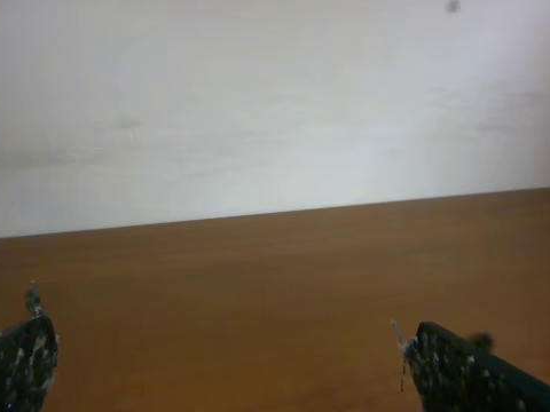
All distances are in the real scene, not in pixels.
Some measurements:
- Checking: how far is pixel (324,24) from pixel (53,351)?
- 59.0 centimeters
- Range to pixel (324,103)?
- 62.1 centimeters
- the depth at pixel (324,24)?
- 57.2 centimeters
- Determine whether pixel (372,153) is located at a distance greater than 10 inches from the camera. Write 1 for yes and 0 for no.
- 1
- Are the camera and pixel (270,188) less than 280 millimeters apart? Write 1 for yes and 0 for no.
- 0
